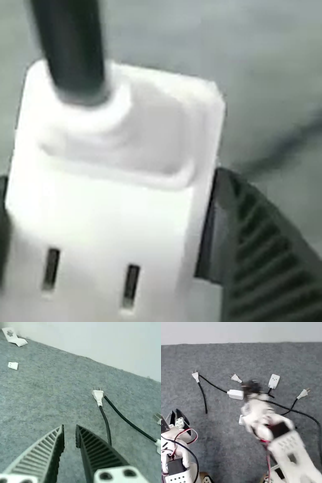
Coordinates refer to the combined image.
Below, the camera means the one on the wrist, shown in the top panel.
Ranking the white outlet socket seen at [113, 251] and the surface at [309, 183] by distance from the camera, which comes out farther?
Between the white outlet socket seen at [113, 251] and the surface at [309, 183], the one lying at greater depth is the surface at [309, 183].
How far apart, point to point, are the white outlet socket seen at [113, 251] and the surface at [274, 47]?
The actual distance between the white outlet socket seen at [113, 251] and the surface at [274, 47] is close to 12.7cm.
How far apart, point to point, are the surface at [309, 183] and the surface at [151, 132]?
distance from the surface at [309, 183] to the surface at [151, 132] is roughly 12.2cm
